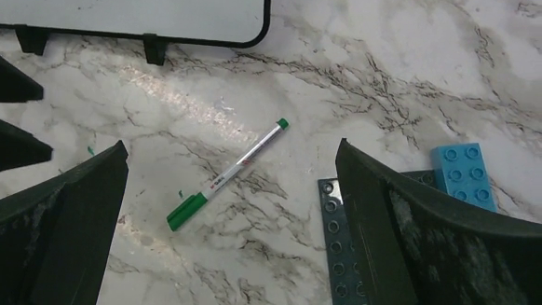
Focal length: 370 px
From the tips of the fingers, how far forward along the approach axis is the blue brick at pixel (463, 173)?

5.7 cm forward.

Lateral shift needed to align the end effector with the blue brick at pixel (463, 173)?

17.3 cm to the right.

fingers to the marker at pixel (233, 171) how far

18.4 cm, roughly.

